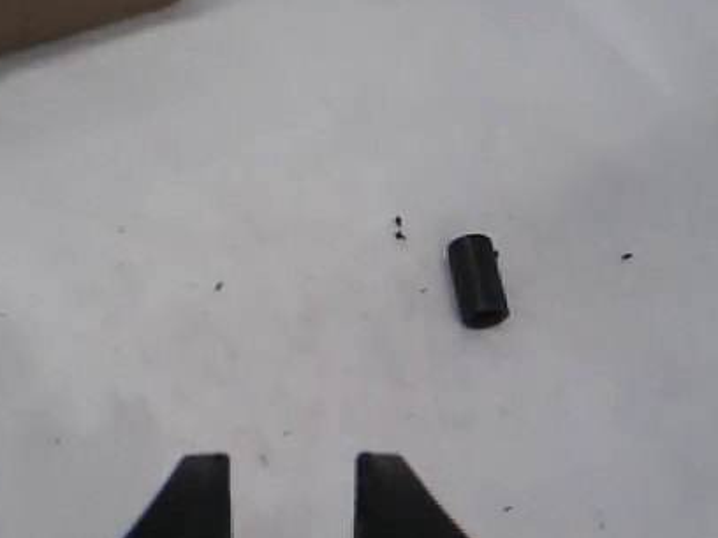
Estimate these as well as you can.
> I'm trying to figure out how much farther back point 678,113 is than point 305,60. Any idea?
Options: 7.2 centimetres | 3.5 centimetres
7.2 centimetres
> Where along the depth axis is point 483,424, counting from the camera?
Options: 19.1 centimetres | 31.4 centimetres | 11.6 centimetres | 7.1 centimetres
31.4 centimetres
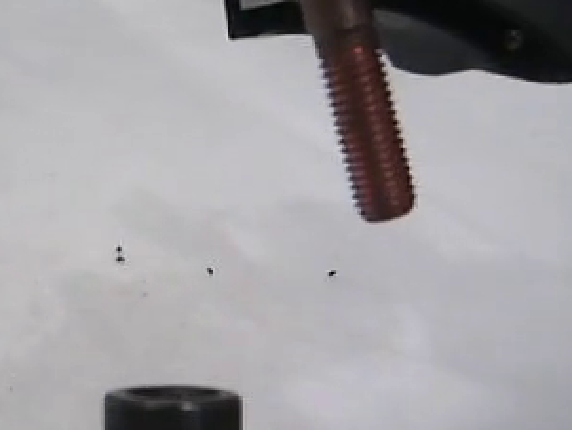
> Where along the depth axis is point 190,246, counting from the camera?
Options: 65.0 centimetres | 43.6 centimetres
43.6 centimetres
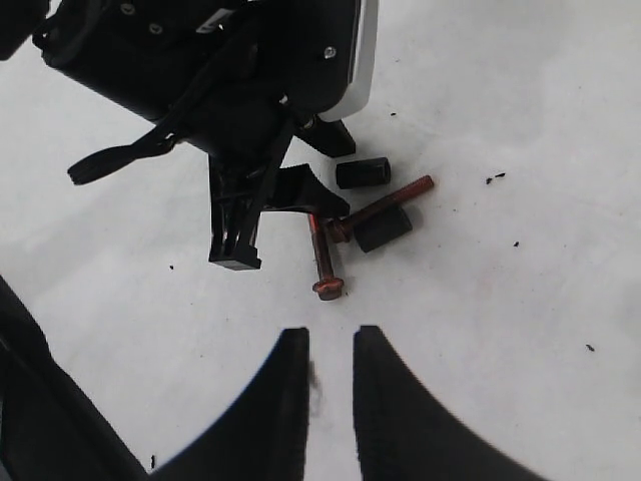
> Where along the depth axis is point 406,144, counting from the camera?
Options: 31.0 centimetres | 18.8 centimetres | 11.3 centimetres | 6.9 centimetres
31.0 centimetres
